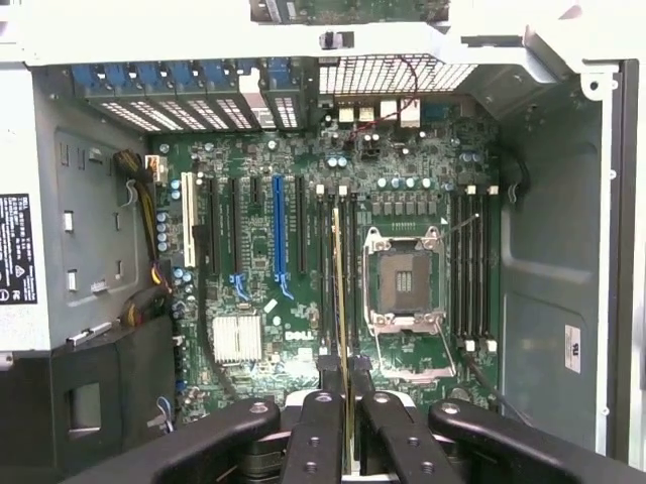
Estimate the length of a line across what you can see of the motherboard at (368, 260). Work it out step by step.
Real size ≈ 30.7 cm
Endpoints: (172, 271), (498, 254)
Apparent size = √((498 - 172)² + (271 - 254)²) = 326 px
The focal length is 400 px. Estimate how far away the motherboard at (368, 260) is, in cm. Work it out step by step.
Depth = focal length · real size / apparent size = 400 · 30.7 / 326 = 37.7 cm
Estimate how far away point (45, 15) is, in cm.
21.6
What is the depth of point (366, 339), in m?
0.378
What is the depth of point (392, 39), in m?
0.217
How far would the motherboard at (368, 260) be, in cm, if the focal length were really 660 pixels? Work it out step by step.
Depth = focal length · real size / apparent size = 660 · 30.7 / 326 = 62.2 cm
